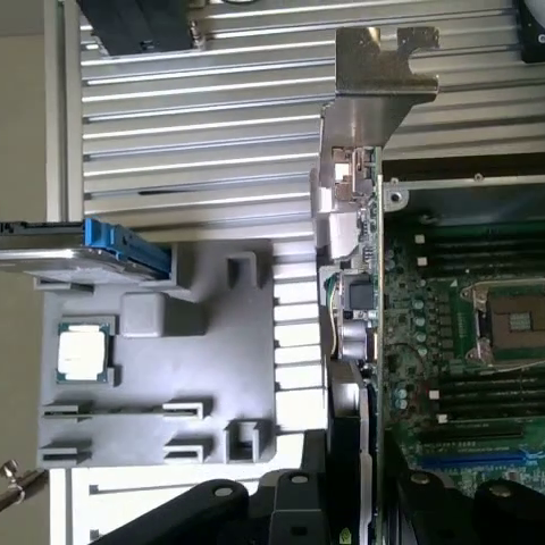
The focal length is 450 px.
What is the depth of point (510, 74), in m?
0.46
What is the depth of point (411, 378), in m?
0.40
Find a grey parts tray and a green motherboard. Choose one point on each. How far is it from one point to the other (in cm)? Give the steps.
Grey parts tray: pixel (182, 394), depth ≈ 41.1 cm
Green motherboard: pixel (533, 362), depth ≈ 39.4 cm
Difference in the image plane ≈ 31.8 cm
Depth difference = 41.1 − 39.4 = 1.7 cm
Distance = √(difference in the image plane² + depth difference²) = √(31.8² + 1.7²) = 31.8 cm
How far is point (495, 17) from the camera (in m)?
0.46
